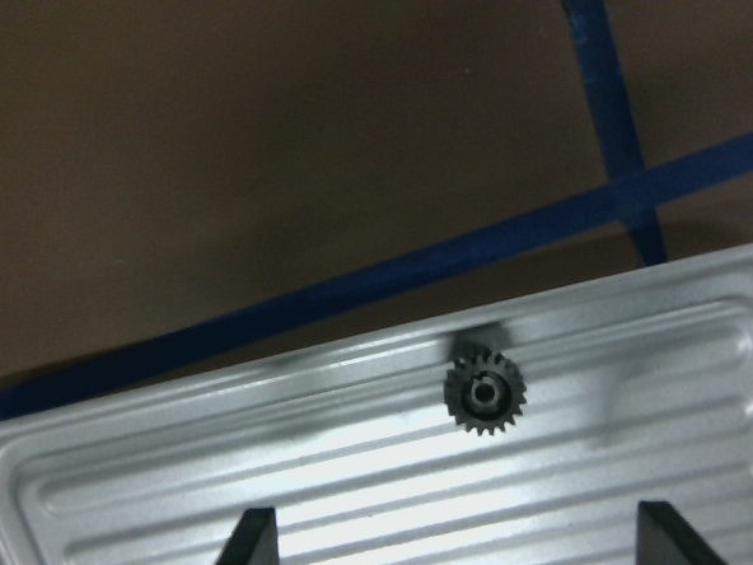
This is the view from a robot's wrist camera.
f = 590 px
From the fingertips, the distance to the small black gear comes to 4 centimetres.
